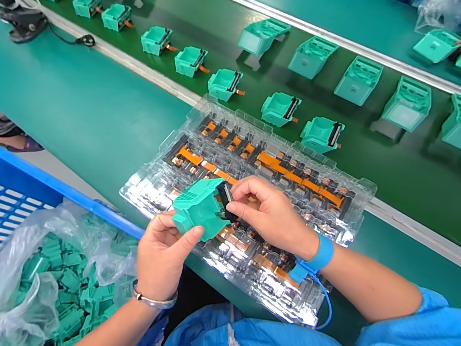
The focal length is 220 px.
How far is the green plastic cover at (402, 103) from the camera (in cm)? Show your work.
Endpoints: (420, 82), (398, 127)
Real size ≈ 13.0 cm
Apparent size = √((420 - 398)² + (127 - 82)²) = 50 px
Depth = focal length × real size / apparent size = 220 × 13.0 / 50 = 57.2 cm
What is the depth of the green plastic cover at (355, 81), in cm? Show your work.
Endpoints: (371, 60), (347, 100)
Real size ≈ 12.9 cm
Apparent size = √((371 - 347)² + (100 - 60)²) = 47 px
Depth = focal length × real size / apparent size = 220 × 12.9 / 47 = 60.4 cm
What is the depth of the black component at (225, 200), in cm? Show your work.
Endpoints: (221, 182), (233, 223)
Real size ≈ 6.0 cm
Apparent size = √((233 - 221)² + (223 - 182)²) = 43 px
Depth = focal length × real size / apparent size = 220 × 6.0 / 43 = 30.7 cm
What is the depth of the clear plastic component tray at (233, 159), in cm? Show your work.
Endpoints: (122, 187), (324, 298)
Real size ≈ 42.7 cm
Apparent size = √((324 - 122)² + (298 - 187)²) = 230 px
Depth = focal length × real size / apparent size = 220 × 42.7 / 230 = 40.8 cm
